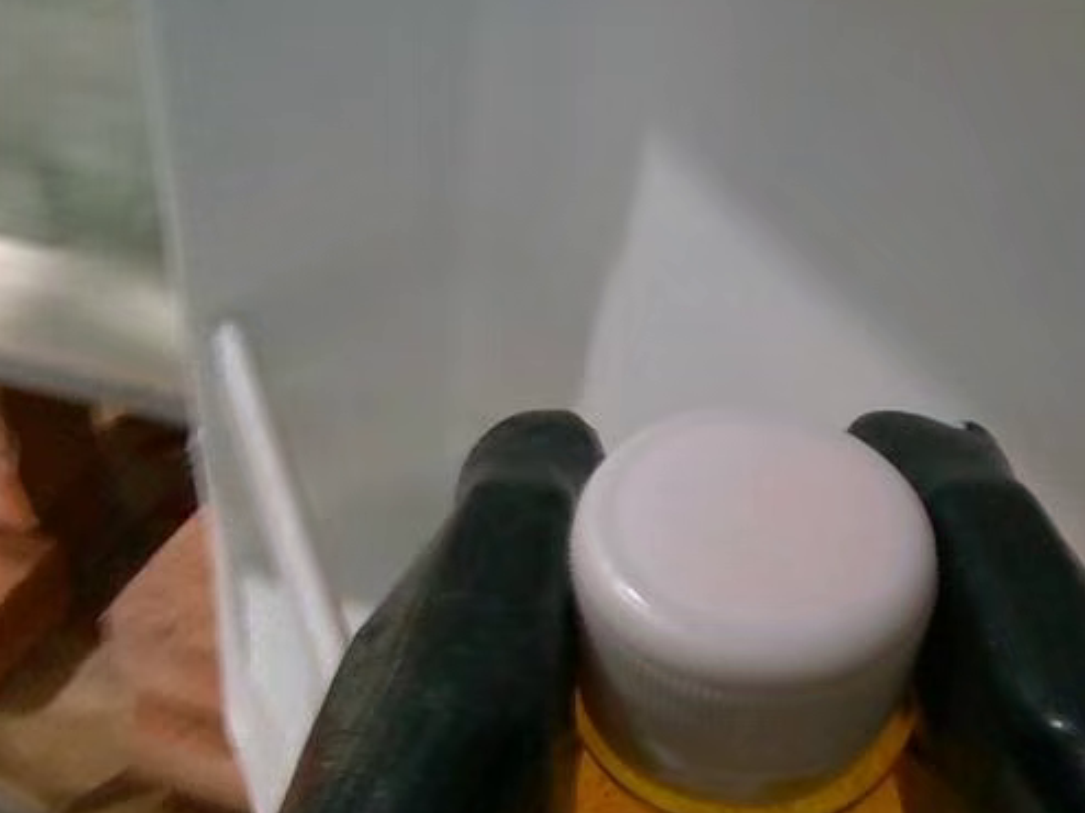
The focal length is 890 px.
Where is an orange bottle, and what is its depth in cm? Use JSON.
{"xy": [754, 568], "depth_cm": 6.3}
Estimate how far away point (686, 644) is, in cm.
5.9
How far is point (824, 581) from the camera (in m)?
0.06
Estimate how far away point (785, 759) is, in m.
0.06
